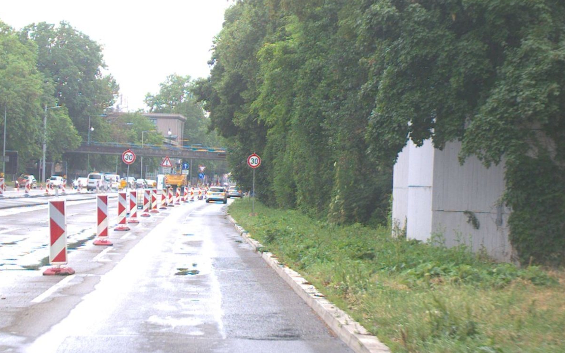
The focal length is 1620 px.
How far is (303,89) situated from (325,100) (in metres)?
1.57

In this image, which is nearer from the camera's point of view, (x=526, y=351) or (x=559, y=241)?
(x=526, y=351)

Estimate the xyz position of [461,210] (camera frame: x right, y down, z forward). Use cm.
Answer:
(363, 68, 3292)

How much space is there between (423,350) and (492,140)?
45.4 feet

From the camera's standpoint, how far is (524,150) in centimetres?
2681

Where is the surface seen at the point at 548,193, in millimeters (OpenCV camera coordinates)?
(4580, 303, 28095)

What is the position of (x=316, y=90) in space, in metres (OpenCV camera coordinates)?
(1.15, -2.94, 55.88)

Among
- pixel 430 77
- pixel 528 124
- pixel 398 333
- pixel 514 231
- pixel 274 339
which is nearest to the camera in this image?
pixel 398 333

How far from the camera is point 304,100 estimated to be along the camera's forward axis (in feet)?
186

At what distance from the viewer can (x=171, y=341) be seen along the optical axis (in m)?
15.6

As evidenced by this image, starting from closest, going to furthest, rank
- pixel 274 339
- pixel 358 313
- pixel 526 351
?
pixel 526 351, pixel 274 339, pixel 358 313

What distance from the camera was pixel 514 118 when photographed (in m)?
26.9

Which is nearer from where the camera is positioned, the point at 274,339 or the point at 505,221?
the point at 274,339

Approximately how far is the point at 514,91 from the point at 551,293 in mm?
7289

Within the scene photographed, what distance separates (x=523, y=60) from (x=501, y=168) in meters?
5.41

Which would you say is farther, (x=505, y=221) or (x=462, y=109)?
(x=505, y=221)

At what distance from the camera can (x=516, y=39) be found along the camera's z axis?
28.2 meters

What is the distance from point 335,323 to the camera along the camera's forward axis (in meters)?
18.2

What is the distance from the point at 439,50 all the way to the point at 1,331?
13.8 meters

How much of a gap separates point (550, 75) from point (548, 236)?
3.04 m

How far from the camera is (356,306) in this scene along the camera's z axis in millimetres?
18658

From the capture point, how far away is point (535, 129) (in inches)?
1114

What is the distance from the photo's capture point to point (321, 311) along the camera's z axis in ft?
65.6
